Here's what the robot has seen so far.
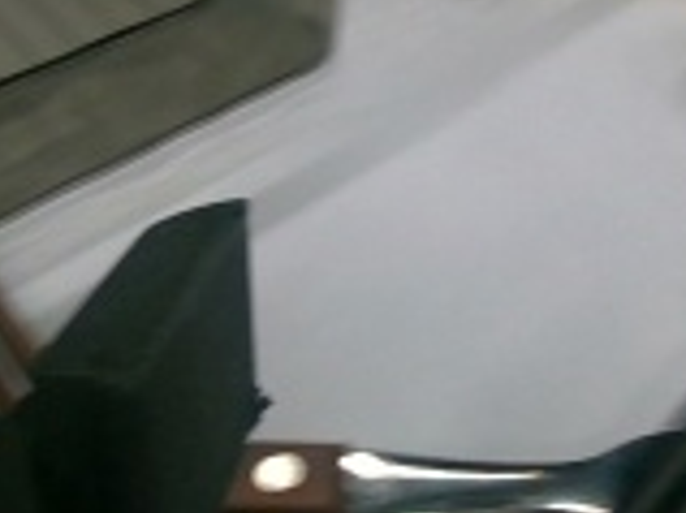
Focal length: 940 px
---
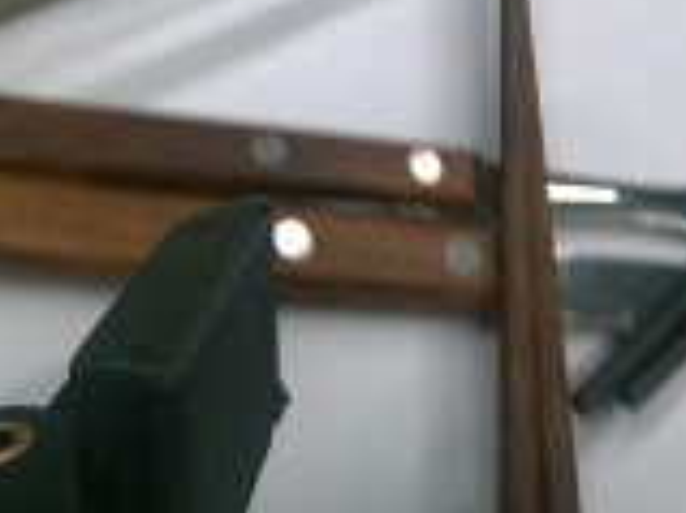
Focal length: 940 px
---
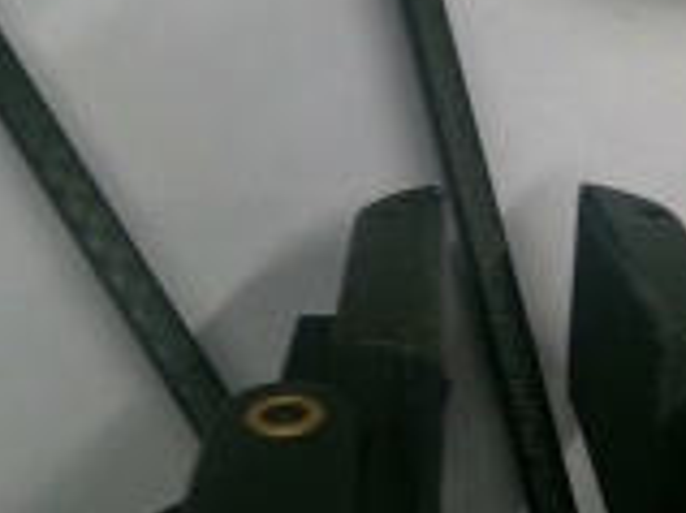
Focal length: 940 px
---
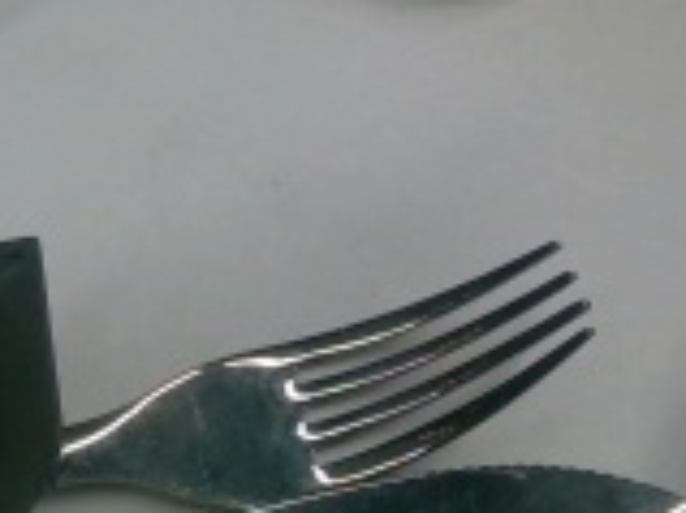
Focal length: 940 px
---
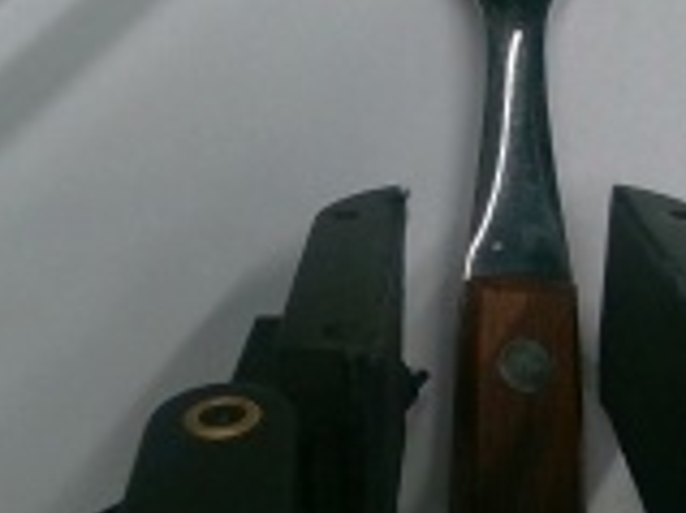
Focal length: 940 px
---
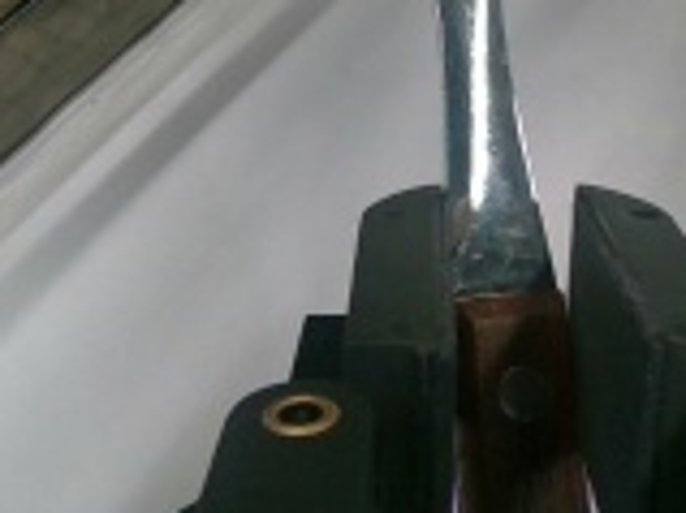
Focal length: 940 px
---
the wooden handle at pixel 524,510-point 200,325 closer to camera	The wooden handle at pixel 524,510
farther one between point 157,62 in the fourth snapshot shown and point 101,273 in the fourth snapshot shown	Point 157,62 in the fourth snapshot shown
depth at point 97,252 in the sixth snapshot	19.8 centimetres
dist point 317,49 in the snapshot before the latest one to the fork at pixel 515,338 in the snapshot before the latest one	5.5 centimetres
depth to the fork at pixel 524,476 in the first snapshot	15.6 centimetres
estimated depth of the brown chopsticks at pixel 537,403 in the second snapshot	14.2 centimetres
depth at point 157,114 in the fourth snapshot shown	17.2 centimetres
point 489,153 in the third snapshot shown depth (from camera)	12.0 centimetres
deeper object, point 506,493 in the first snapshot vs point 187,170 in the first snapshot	Point 187,170 in the first snapshot
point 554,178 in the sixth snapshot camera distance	20.6 centimetres
